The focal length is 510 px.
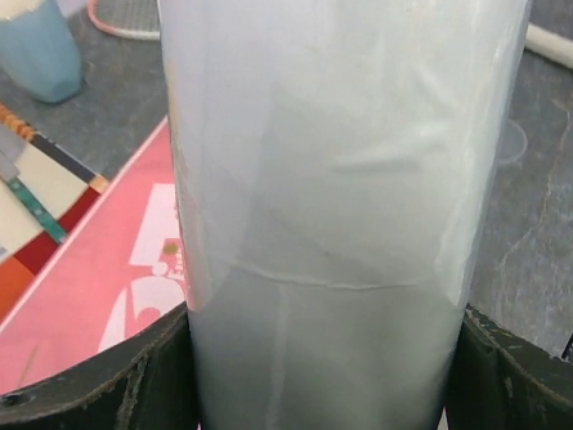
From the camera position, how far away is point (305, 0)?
68mm

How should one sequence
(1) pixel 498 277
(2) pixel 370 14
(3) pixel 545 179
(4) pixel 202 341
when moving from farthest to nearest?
1. (3) pixel 545 179
2. (1) pixel 498 277
3. (4) pixel 202 341
4. (2) pixel 370 14

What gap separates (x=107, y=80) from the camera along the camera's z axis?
61.5 centimetres

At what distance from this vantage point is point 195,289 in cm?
10.2

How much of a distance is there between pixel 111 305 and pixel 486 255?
31.4cm

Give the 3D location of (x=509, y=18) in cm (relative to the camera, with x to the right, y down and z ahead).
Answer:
(3.4, -3.0, 7.5)

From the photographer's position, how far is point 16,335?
40.3 centimetres

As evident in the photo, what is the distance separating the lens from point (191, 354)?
0.390ft

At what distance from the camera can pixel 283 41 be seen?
0.070m

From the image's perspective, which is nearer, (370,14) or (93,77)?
(370,14)

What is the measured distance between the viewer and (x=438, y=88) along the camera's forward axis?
0.074m

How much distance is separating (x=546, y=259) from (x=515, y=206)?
59 millimetres

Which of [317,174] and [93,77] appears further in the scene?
[93,77]

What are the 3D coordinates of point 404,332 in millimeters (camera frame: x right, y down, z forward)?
(22, 22, 91)

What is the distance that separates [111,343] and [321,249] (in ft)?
1.150

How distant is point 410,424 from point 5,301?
430 mm

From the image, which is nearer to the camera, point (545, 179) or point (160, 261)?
point (160, 261)

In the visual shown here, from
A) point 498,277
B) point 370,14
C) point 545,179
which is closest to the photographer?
point 370,14

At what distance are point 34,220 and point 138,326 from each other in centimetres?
17.5

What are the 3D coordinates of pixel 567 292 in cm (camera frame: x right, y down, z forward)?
(23.1, 6.4, 39.4)

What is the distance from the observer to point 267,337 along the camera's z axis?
92 millimetres

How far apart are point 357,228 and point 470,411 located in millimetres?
56

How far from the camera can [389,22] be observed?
68 millimetres
